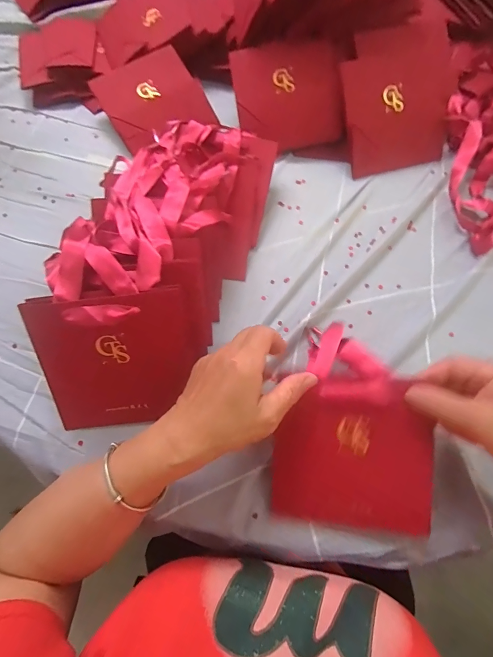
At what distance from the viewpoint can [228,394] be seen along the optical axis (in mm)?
253

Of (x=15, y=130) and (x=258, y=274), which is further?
(x=15, y=130)

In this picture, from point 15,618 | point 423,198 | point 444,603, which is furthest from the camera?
point 444,603

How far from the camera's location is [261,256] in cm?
42.4

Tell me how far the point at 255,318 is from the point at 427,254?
239 millimetres

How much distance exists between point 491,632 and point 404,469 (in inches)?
48.40

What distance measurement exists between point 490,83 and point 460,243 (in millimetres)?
304

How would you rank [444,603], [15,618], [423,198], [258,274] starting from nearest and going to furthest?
[15,618]
[258,274]
[423,198]
[444,603]

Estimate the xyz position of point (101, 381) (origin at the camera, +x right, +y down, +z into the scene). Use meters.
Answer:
(-0.139, 0.051, 0.324)

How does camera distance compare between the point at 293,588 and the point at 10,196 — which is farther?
the point at 10,196

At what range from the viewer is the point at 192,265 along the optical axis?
330mm

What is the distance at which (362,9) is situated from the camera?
1.445 ft

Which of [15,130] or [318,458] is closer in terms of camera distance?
[318,458]

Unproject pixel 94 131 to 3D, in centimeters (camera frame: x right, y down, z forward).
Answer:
(-23.3, -30.3, 51.7)

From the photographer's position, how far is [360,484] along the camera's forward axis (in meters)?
0.294

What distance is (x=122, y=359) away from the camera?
1.035 ft

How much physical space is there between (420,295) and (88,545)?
1.374 ft

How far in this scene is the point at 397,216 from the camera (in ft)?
1.480

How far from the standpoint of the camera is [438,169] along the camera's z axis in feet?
1.586

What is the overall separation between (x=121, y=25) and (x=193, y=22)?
131 mm

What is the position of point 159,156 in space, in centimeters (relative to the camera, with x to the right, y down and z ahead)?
(-10.3, -20.5, 40.0)

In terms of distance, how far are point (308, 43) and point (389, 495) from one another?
22.12 inches

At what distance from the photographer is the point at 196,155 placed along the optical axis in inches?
16.67
